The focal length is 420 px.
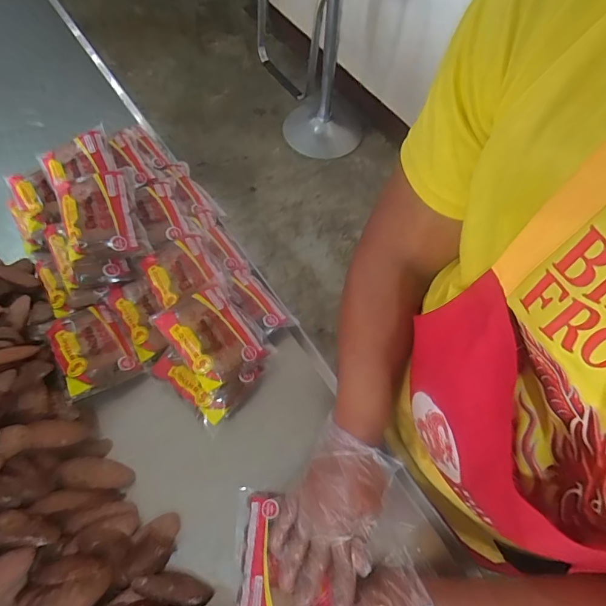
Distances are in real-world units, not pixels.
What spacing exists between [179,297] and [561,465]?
19.37 inches

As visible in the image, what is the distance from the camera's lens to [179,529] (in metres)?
0.541

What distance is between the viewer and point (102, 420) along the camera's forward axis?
23.52 inches

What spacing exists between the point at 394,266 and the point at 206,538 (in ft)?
1.403

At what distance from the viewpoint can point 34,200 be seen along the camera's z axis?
26.12 inches

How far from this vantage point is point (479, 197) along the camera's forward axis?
0.957 feet

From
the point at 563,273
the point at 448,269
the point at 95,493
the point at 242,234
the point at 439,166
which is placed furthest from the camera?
the point at 242,234

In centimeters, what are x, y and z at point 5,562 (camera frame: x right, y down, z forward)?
(-32.7, 28.5, 45.7)

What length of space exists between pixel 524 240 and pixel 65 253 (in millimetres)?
599

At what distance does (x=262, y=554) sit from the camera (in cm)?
51.6

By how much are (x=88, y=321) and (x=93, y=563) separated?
314 mm

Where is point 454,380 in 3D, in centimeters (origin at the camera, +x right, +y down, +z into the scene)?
(12.8, 6.6, 35.0)

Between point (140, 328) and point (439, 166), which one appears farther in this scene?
point (140, 328)

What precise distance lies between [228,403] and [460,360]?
1.162ft

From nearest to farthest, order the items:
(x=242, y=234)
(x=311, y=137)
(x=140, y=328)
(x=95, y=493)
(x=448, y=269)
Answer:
(x=448, y=269), (x=95, y=493), (x=140, y=328), (x=242, y=234), (x=311, y=137)

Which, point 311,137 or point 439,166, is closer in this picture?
point 439,166

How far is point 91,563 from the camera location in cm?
48.0

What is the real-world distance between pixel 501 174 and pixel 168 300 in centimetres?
47.7

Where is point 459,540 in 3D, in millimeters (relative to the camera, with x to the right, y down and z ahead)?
(231, 351, 615)

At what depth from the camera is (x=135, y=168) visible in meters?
0.695

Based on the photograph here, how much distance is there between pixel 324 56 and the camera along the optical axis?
176.0cm

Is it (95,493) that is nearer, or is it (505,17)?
(505,17)

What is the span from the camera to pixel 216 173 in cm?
188.4
